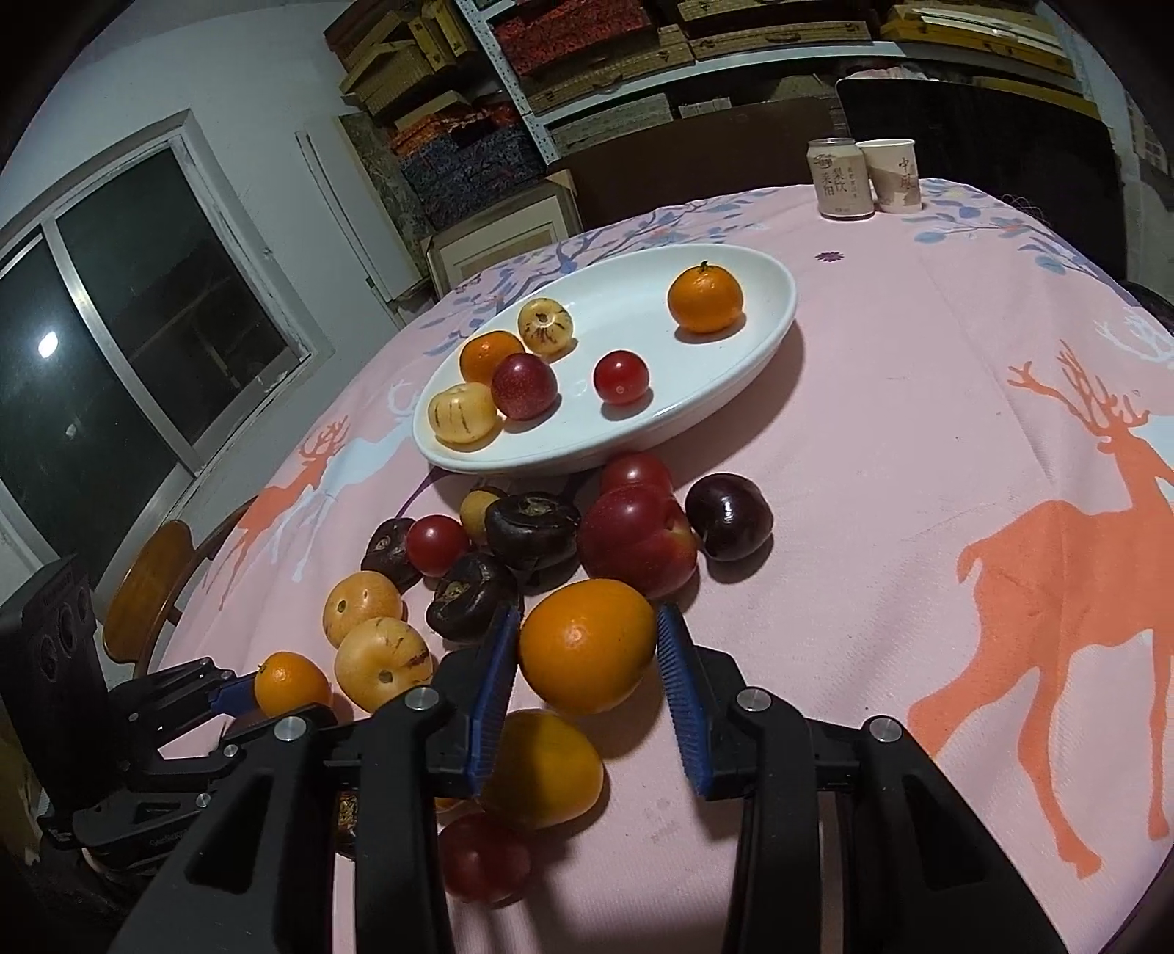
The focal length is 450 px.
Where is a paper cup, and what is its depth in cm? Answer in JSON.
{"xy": [890, 180], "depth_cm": 30.6}
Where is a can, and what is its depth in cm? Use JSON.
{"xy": [837, 164], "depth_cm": 31.1}
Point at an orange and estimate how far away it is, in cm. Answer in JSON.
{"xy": [588, 641], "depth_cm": 10.9}
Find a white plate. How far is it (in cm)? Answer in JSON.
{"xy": [613, 299], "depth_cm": 34.5}
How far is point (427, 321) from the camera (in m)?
0.60
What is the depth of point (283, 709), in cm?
14.2
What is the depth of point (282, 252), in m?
1.05
